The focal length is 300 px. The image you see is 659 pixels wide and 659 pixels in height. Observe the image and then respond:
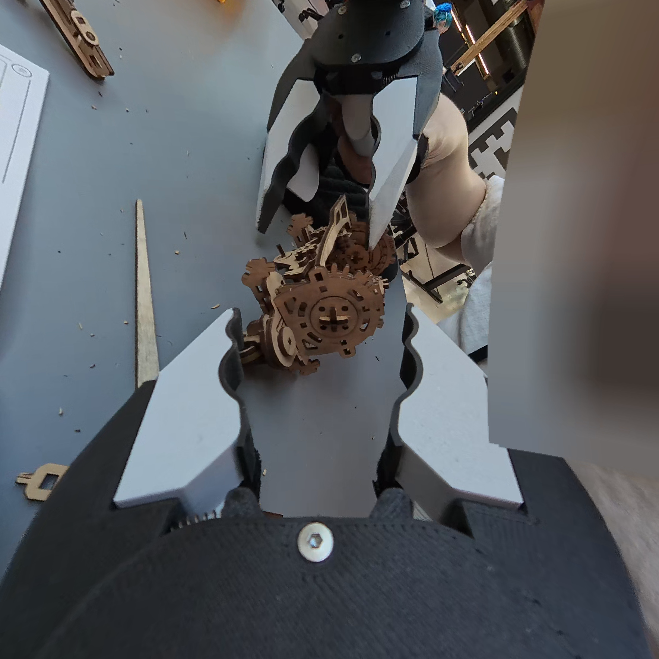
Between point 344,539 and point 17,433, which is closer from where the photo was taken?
point 344,539

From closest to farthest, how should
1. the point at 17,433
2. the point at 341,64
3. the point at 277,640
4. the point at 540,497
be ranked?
1. the point at 277,640
2. the point at 540,497
3. the point at 17,433
4. the point at 341,64

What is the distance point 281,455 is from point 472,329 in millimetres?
241

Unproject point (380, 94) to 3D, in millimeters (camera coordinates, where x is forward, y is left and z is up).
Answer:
(182, -30, 141)

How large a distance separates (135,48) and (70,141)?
0.371 ft

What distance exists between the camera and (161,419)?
76mm

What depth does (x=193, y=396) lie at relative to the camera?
0.083 metres

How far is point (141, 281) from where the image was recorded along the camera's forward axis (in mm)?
135

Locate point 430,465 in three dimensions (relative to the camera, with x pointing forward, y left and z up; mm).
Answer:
(66, -22, -30)

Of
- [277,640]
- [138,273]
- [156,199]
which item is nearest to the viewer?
[277,640]

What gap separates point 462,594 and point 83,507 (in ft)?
0.229

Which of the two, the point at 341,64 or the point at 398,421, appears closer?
the point at 398,421

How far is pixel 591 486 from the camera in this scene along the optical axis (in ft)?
0.603

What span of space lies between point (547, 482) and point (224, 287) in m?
0.162

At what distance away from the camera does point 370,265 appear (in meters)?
0.188

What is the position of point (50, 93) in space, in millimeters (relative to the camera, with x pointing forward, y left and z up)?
(143, 134, 113)

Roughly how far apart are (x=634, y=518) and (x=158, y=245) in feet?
0.968

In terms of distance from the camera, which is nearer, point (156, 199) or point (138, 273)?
point (138, 273)

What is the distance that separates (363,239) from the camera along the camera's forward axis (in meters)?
0.180

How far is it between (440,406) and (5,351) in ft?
0.446

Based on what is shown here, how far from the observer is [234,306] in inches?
6.77

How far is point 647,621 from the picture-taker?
15.2cm

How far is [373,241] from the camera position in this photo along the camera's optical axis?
17.3 centimetres
